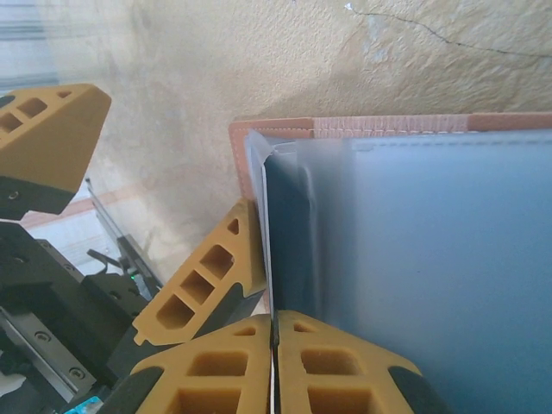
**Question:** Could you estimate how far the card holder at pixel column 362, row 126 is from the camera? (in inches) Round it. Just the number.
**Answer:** 4

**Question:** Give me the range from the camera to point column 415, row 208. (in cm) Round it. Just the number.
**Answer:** 8

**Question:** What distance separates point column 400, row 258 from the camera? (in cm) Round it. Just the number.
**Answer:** 9

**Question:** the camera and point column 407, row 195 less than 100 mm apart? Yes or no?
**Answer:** Yes.

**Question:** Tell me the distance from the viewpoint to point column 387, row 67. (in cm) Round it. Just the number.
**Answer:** 8

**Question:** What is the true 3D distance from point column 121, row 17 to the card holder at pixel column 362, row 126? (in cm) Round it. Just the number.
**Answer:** 20

